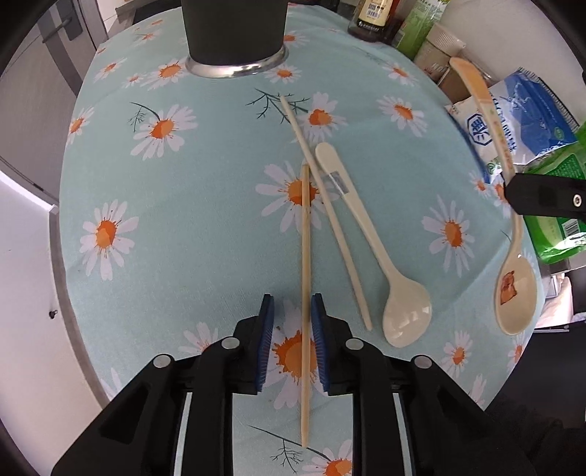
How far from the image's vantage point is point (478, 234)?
0.163m

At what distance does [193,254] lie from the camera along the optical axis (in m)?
0.130

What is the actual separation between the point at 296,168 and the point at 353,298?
96 mm

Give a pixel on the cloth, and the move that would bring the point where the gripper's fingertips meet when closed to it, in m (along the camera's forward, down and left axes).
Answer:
[473, 299], offset (0.016, 0.012, -0.155)

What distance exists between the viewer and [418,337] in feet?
0.424

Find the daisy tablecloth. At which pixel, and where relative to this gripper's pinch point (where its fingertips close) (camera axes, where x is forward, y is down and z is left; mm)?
[205,204], offset (8, -61, 58)

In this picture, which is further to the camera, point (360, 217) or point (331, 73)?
point (331, 73)

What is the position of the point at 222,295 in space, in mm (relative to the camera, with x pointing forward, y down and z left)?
(127, 30, 42)

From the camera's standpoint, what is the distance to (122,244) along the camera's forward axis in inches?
4.90

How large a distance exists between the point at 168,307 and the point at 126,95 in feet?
0.771

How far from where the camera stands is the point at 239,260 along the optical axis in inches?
5.24

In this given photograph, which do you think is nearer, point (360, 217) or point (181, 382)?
point (181, 382)

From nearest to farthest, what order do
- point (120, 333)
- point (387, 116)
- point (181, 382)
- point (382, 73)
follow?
point (181, 382), point (120, 333), point (387, 116), point (382, 73)

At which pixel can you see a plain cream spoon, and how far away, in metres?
(366,234), 0.142 metres

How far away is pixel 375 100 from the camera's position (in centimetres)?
18.5

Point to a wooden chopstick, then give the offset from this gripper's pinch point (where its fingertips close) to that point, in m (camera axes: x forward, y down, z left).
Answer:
[306, 234], offset (0.009, -0.041, -0.007)

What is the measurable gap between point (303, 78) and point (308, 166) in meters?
0.115

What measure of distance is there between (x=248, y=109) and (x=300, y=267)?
0.447 ft

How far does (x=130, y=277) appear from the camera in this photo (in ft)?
0.396

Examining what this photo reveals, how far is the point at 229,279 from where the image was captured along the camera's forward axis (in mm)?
130

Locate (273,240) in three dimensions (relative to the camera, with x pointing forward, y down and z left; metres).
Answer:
(0.138, -0.003, 0.013)
